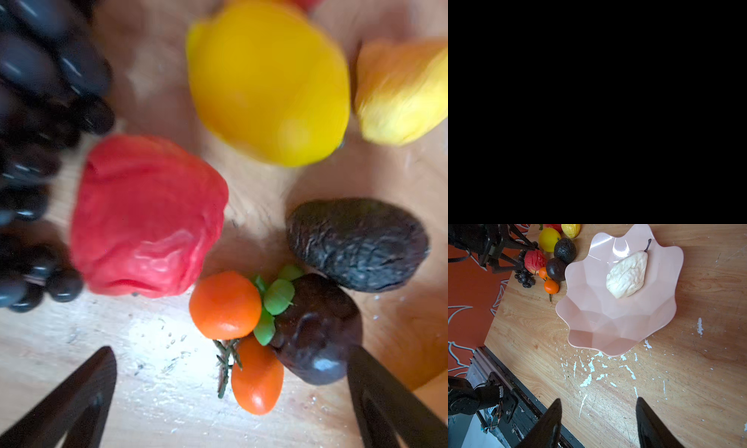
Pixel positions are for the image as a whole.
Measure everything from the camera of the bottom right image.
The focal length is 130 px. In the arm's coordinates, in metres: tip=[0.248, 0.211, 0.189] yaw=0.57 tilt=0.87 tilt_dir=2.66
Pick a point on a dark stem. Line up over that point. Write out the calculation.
Dark stem: at (649, 242)
Going straight down, the gripper lands at: (643, 382)
Offset right in the image ~ 0.043 m
Offset up in the image ~ 0.235 m
Image right, in the arm's axes = (cos(yaw), sin(yaw)) = (cos(0.57), sin(0.57)) = (0.842, 0.540)
Image up, in the arm's axes = (-sin(yaw), cos(yaw)) = (-0.540, 0.842)
Move = offset right * image right + offset up * image up = 0.043 * (0.842, 0.540) + 0.235 * (-0.540, 0.842) = (-0.091, 0.221) m
Target = tip + move = (0.248, 0.211) + (-0.091, 0.221) = (0.157, 0.432) m
Distance to move = sqrt((-0.091)**2 + 0.221**2) = 0.239 m
Lined up to begin with (within 0.02 m)? 0.239 >= 0.02, so no
